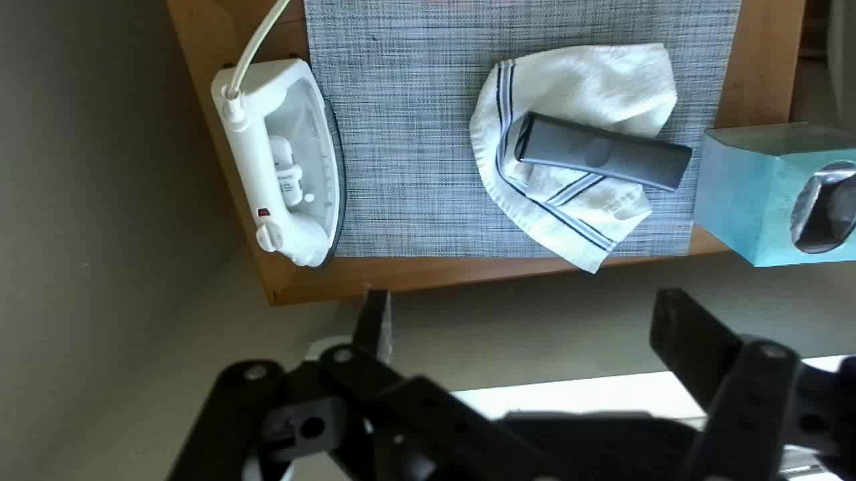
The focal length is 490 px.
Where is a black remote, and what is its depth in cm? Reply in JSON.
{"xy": [602, 152], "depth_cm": 51.3}
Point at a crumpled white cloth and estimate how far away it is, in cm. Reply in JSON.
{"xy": [582, 77], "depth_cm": 50.3}
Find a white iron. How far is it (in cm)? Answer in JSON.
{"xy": [251, 161], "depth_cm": 45.8}
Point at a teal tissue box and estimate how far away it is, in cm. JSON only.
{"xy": [732, 201], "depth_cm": 51.7}
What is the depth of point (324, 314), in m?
0.775
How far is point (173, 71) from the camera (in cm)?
92.7
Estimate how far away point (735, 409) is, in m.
0.088
